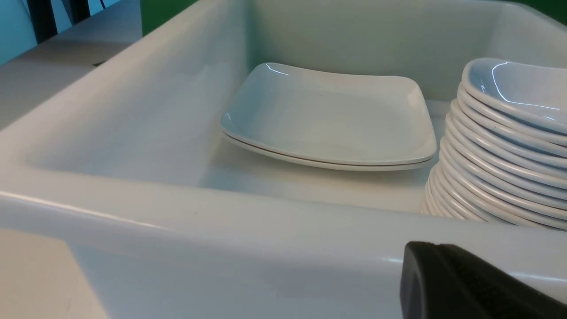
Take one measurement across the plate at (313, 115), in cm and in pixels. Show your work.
Physical span: about 22.8 cm
Edge pixels: (229, 105), (432, 127)
Span in the image = sqrt((432 - 229)^2 + (127 - 105)^2) = 204 px
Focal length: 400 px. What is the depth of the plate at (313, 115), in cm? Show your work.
Distance from the camera = focal length * physical span / span in the image = 400 * 22.8 / 204 = 44.7 cm
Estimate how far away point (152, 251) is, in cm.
14.8
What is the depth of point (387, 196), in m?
0.38
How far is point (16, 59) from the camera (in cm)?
65.4
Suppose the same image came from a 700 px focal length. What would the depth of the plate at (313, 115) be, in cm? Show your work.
Distance from the camera = focal length * physical span / span in the image = 700 * 22.8 / 204 = 78.2 cm
